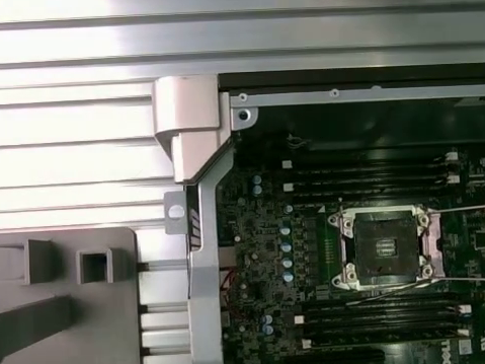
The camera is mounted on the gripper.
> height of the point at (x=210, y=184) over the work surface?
154 mm
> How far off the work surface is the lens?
381 mm
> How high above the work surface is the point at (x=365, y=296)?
20 mm
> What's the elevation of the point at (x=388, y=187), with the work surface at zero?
20 mm
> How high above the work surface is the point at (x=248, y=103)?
168 mm
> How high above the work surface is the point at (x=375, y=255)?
21 mm
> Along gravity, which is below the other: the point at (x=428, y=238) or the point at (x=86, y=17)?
the point at (x=86, y=17)
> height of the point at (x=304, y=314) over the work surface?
26 mm
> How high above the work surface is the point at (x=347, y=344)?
22 mm
